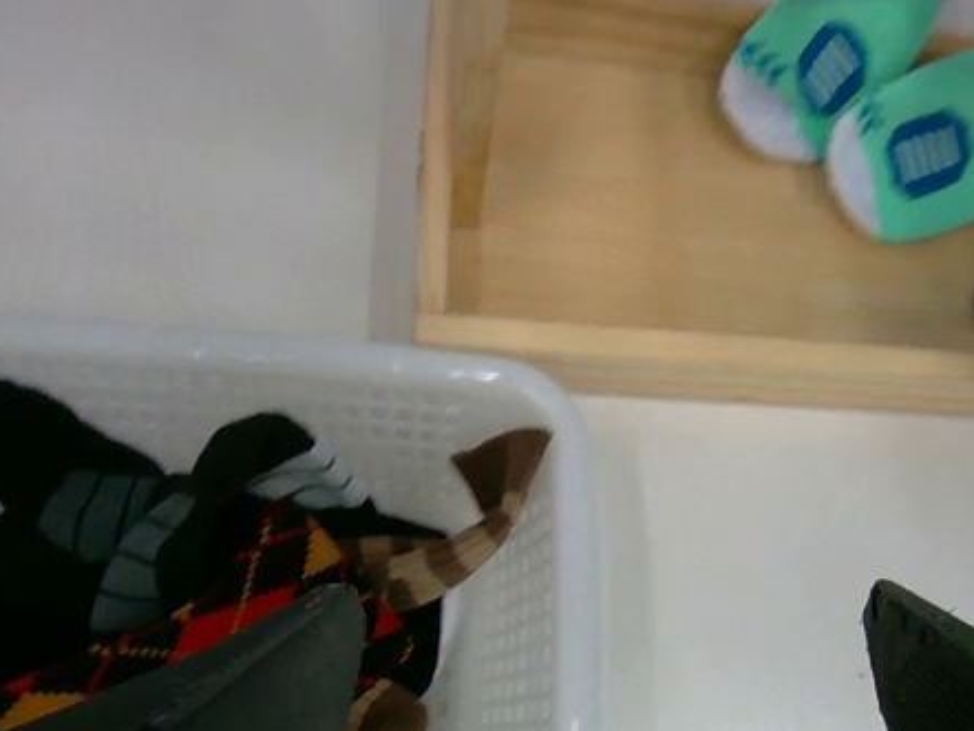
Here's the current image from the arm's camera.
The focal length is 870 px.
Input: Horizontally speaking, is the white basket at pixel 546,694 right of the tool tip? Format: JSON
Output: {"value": false}
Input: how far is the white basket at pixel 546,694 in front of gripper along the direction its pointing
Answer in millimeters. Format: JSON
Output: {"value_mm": 72}
